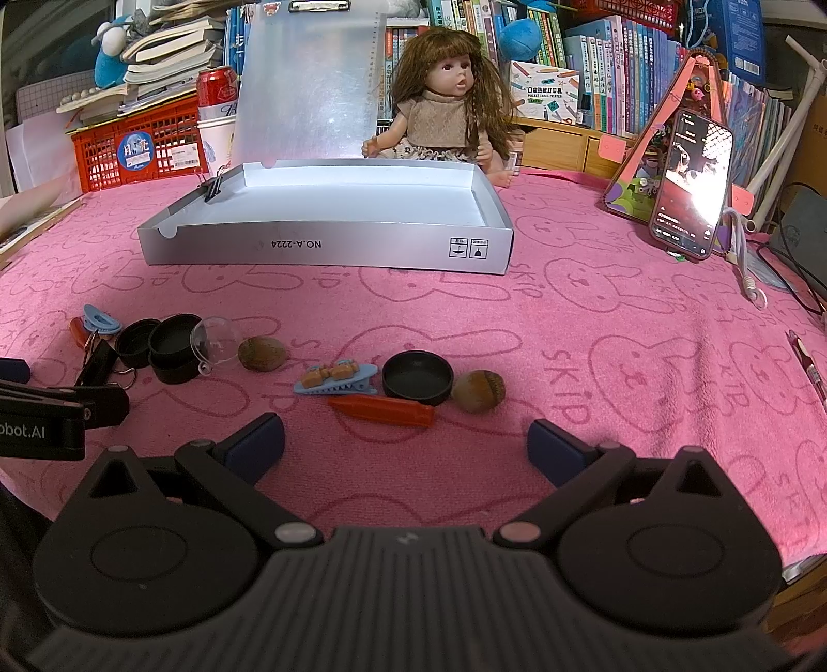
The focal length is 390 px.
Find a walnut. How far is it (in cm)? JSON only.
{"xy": [478, 392], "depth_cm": 16.1}
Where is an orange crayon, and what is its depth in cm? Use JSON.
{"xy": [381, 411], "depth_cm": 16.0}
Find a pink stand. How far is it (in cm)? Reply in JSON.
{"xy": [617, 149], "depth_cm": 41.3}
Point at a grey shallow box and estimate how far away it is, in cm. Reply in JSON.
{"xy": [331, 247], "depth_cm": 26.1}
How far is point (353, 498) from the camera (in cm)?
13.3
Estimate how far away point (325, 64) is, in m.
0.479
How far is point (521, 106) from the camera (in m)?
0.519
